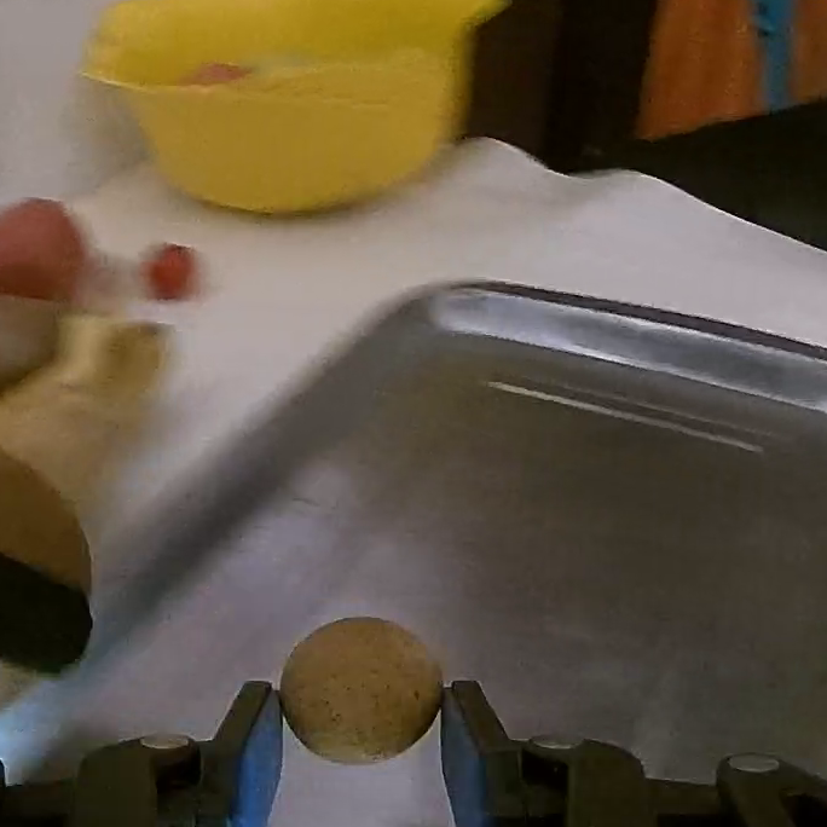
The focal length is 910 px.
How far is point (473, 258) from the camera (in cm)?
40.5
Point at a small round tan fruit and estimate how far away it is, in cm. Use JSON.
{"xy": [360, 705], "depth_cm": 14.2}
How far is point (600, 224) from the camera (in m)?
0.429
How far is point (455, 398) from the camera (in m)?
0.317
